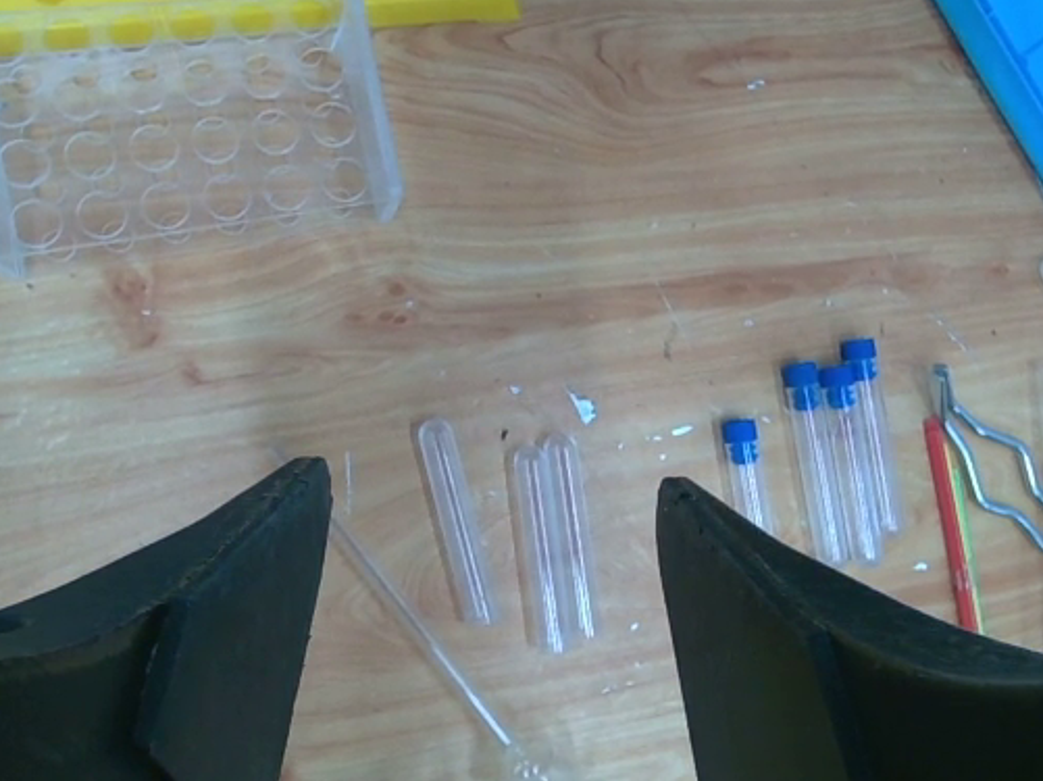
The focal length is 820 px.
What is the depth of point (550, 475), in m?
0.308
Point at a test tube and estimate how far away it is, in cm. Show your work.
Location: (858, 350)
Edges: (856, 338), (895, 532)
Apparent span = √((895 - 856)² + (532 - 338)²) = 198 px
Physical span ≈ 8.5 cm
Depth = focal length · physical span / apparent span = 820 · 8.5 / 198 = 35.2 cm
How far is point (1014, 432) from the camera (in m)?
0.363
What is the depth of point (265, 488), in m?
0.129
